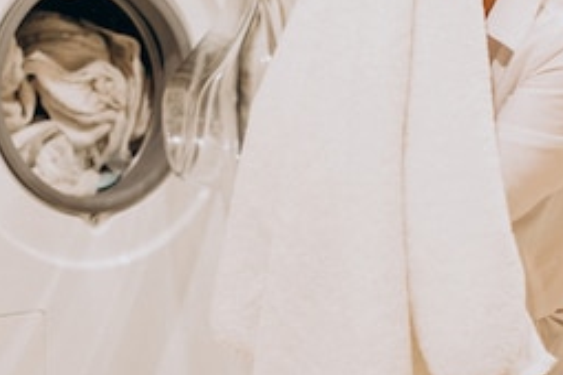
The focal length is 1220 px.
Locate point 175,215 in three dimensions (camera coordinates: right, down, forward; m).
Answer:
(-0.18, 0.05, 2.03)

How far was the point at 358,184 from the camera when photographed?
3.64 feet

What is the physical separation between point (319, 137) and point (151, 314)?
3.11 ft

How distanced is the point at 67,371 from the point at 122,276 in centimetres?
17

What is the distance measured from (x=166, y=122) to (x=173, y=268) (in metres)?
0.25

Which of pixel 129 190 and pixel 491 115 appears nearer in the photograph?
pixel 491 115

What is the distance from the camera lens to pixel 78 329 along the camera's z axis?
1932 millimetres

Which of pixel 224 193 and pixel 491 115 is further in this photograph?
pixel 224 193

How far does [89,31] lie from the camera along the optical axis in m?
2.04

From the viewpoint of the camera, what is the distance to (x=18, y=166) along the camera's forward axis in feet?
6.07

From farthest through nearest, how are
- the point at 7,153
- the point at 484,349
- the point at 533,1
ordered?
the point at 7,153 → the point at 533,1 → the point at 484,349

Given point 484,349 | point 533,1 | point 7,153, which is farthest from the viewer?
point 7,153

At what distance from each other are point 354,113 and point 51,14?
104cm

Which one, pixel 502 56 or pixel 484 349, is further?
pixel 502 56

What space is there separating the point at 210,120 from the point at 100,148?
0.23 m

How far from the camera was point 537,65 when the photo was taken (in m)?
1.30

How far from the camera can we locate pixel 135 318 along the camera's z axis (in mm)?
1994

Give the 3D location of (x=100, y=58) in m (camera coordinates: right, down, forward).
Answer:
(-0.30, -0.22, 2.03)

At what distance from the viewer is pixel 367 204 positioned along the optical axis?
111 centimetres

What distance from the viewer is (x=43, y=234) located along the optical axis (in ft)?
6.18

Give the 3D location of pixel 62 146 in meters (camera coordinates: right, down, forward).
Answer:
(-0.36, -0.07, 1.99)

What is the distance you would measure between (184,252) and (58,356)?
27 centimetres

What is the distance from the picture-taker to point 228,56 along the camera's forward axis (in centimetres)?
189
